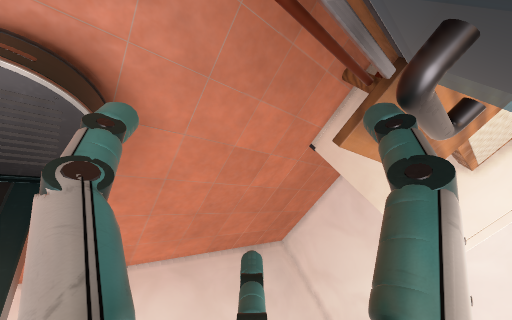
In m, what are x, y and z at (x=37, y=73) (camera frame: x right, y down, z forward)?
(-0.497, -0.197, 0.466)

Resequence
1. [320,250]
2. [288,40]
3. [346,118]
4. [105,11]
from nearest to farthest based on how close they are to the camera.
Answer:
[105,11]
[288,40]
[346,118]
[320,250]

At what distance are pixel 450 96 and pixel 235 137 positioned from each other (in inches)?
37.90

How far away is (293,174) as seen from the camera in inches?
66.24

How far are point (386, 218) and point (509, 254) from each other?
1.961 m

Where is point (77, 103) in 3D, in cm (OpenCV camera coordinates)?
(-45.9, -14.5, 52.7)

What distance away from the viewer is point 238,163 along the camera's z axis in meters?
1.306

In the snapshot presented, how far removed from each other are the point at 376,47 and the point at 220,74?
0.836 metres

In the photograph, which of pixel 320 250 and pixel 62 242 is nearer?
pixel 62 242

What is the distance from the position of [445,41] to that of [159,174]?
3.837 feet

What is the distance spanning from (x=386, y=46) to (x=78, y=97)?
2.261ft

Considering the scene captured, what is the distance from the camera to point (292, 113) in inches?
48.73

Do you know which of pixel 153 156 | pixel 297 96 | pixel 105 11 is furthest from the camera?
pixel 297 96

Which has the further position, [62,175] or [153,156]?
[153,156]

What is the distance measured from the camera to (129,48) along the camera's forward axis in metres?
0.700

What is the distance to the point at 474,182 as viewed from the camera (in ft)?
2.842

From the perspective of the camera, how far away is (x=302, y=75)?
1093 mm

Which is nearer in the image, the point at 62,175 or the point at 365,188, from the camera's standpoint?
the point at 62,175

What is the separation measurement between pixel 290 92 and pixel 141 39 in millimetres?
724

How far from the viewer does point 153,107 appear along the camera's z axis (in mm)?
858

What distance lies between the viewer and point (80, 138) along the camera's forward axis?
0.079 m

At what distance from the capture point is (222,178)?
1.328 metres

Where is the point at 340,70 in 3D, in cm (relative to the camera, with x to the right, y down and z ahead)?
(49.1, -52.0, 119.0)
